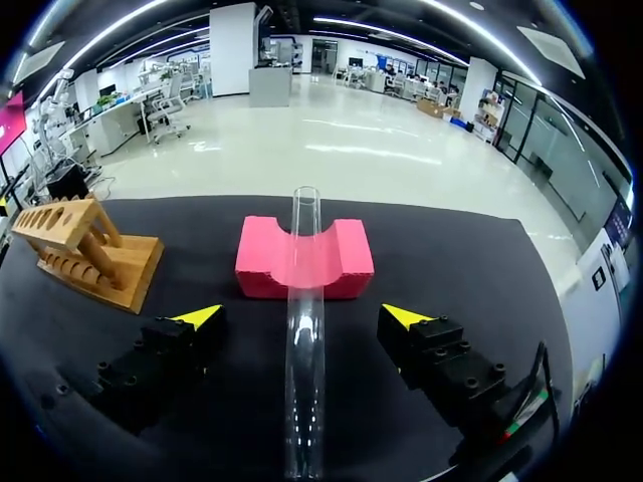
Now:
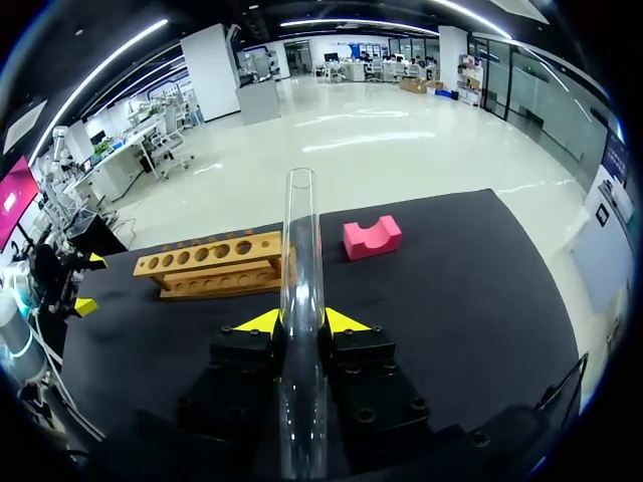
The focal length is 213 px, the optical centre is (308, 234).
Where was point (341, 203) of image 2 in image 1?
hidden
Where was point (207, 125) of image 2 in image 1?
[214, 100]
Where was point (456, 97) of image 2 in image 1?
[470, 130]
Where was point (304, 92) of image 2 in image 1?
[320, 91]
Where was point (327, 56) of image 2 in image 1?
[351, 60]
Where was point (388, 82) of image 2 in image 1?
[406, 100]
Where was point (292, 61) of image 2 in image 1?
[317, 59]
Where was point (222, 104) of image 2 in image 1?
[233, 82]
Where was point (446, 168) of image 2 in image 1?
[447, 196]
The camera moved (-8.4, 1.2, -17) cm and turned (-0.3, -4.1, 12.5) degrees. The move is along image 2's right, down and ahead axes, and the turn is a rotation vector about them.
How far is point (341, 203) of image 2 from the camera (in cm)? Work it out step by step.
Same point in image 1: hidden, so can't triangulate
Estimated depth ≈ 165.2 cm
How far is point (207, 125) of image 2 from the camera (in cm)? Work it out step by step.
Same point in image 1: (214, 100)
Lens distortion: too large to triangulate
Estimated depth ≈ 402.6 cm
